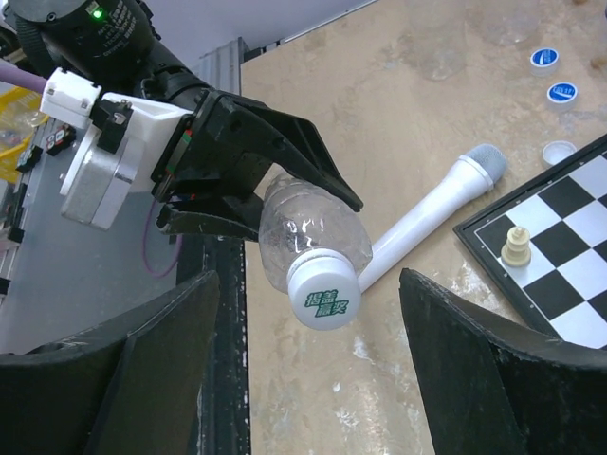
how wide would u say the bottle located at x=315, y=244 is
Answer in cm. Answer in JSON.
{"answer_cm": 5.6}
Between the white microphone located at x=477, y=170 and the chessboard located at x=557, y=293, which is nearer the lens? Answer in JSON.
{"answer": "chessboard"}
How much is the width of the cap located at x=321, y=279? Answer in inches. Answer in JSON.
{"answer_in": 1.1}
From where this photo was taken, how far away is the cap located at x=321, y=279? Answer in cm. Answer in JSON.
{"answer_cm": 14.6}
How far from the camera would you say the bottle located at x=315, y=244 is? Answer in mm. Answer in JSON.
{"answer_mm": 177}
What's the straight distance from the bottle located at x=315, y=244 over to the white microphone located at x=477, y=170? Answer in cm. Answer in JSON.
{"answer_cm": 27.4}
